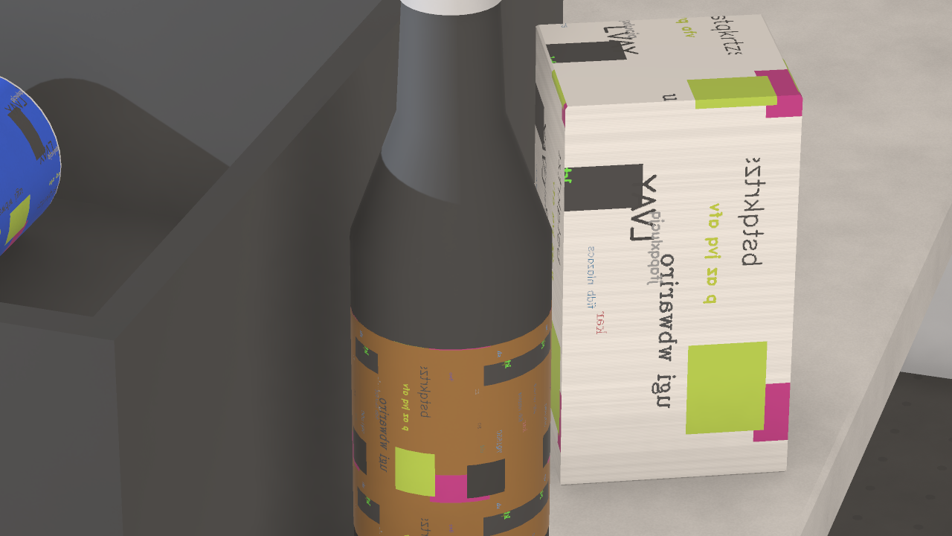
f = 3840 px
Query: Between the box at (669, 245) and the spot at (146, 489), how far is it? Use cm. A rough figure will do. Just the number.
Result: 26
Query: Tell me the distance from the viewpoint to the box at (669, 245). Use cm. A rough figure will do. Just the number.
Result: 124
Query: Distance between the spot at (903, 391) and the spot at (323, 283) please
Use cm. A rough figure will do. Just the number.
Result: 172
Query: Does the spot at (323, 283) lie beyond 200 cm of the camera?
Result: No
